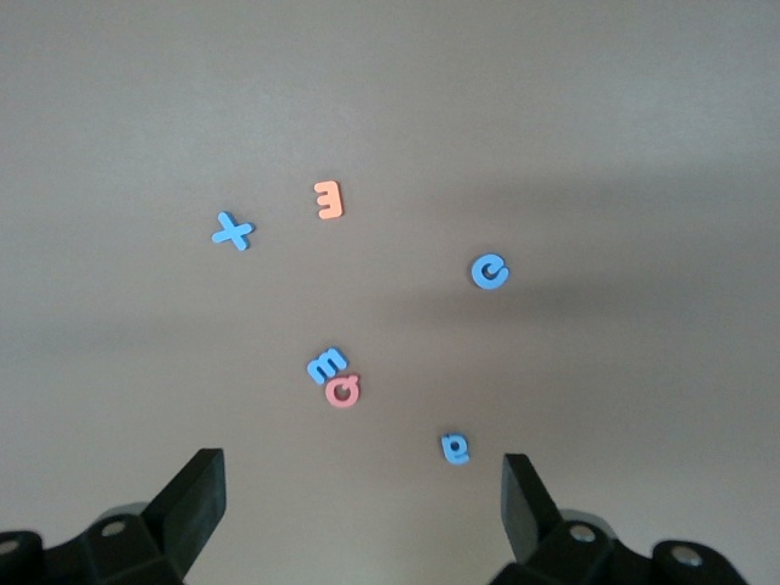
[request] How far are the gripper fingertips from the orange letter at column 329, row 200?
(A) 11.7 inches
(B) 5.3 inches
[reply] (A) 11.7 inches
